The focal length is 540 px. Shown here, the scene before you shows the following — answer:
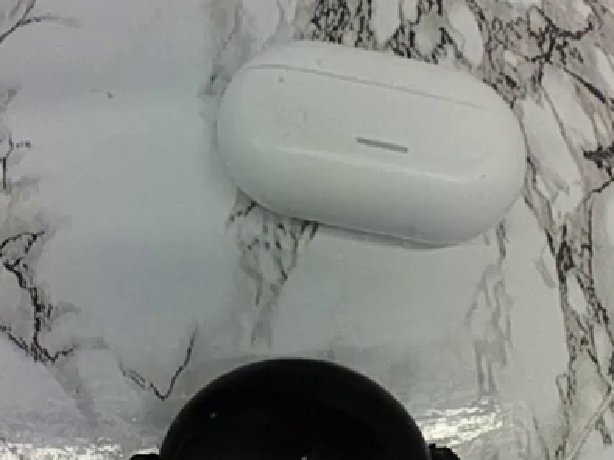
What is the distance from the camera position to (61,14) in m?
0.13

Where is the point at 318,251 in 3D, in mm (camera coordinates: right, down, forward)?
(3, 5, 118)

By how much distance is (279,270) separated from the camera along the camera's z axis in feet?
0.38

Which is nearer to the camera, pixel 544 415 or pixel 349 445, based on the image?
pixel 349 445

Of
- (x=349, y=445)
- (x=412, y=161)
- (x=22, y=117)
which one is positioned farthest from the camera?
(x=22, y=117)

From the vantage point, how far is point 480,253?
0.397 feet

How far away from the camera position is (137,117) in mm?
125

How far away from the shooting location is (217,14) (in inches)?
5.33

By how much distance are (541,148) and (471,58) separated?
0.03m

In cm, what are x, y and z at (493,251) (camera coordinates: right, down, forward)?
(4.4, 0.5, 12.1)

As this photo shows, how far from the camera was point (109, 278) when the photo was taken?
11.3 centimetres

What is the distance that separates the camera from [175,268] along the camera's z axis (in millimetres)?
115

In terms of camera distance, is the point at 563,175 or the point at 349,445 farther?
the point at 563,175

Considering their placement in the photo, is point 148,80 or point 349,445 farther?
point 148,80

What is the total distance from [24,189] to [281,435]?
85mm

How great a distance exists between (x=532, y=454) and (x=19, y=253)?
0.13 metres

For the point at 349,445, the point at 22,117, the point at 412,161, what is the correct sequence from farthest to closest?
1. the point at 22,117
2. the point at 412,161
3. the point at 349,445

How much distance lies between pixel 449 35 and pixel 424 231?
6.4cm

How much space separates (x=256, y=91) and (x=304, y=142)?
1.5 cm

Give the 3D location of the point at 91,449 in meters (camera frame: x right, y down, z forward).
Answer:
(-0.045, 0.047, 0.101)

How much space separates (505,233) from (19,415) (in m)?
0.12

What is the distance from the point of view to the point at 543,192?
127mm

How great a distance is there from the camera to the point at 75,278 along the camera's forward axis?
11.2 cm
